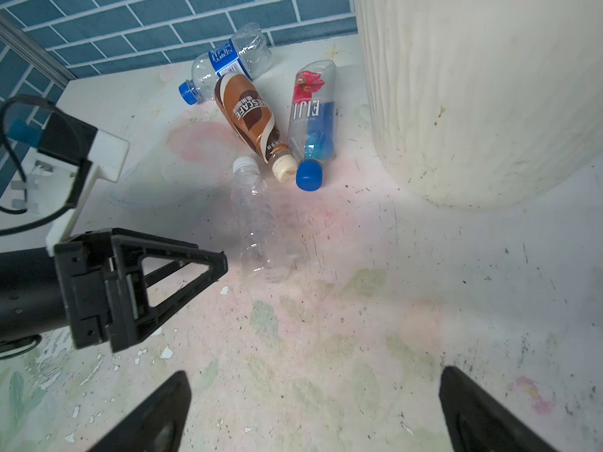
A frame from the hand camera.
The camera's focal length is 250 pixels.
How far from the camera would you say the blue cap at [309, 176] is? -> That's 291 mm.
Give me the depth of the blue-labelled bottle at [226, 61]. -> Roughly 399 mm from the viewpoint.
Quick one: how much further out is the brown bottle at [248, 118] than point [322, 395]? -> by 94 mm
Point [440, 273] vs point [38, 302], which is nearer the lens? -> I'd say point [38, 302].
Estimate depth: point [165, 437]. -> It's roughly 78 mm from the lens.
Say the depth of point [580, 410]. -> About 182 mm.
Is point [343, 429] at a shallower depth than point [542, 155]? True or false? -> false
